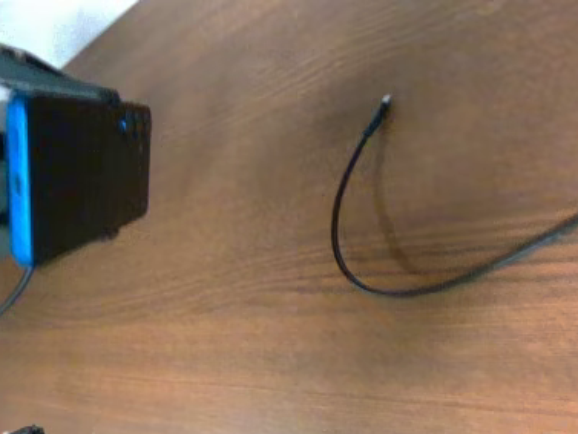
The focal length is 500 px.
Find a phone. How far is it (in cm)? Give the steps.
Pixel: (77, 144)
Opposite edges: (78, 100), (78, 246)
Apparent size = 246 - 100 = 146 px
True size: about 7.0 cm
Distance from the camera = focal length * true size / apparent size = 500 * 7.0 / 146 = 24.0 cm
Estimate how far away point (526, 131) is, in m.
0.28
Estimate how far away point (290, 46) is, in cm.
42.5
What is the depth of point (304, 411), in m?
0.35
